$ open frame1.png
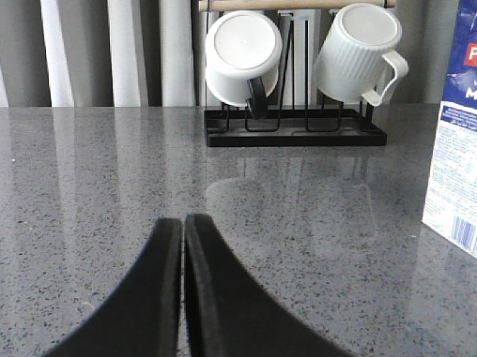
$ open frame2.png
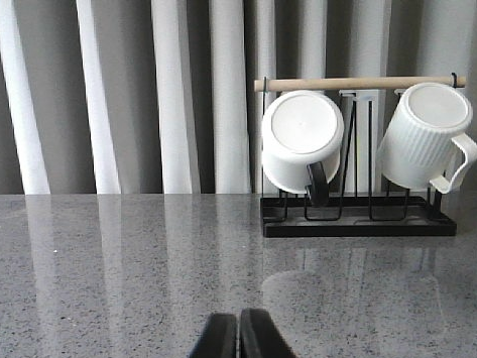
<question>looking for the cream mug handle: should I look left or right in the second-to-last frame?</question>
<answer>right</answer>
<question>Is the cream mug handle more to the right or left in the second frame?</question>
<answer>right</answer>
